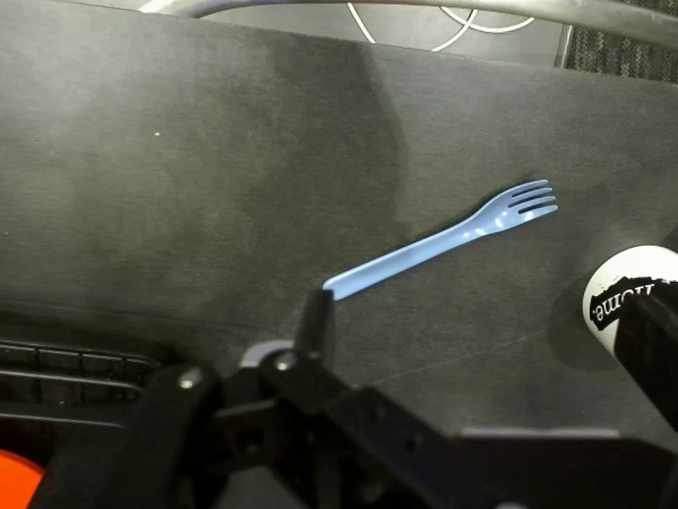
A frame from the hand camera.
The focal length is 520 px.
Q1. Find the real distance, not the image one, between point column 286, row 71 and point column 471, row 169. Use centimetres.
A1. roughly 13.7 cm

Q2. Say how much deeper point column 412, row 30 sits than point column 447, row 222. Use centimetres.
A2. 74.9 cm.

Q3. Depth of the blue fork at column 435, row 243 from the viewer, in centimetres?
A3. 36.4 cm or so.

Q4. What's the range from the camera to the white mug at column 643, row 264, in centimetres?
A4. Estimated at 34.9 cm.

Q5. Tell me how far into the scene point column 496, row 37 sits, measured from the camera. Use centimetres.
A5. 111.8 cm, roughly.

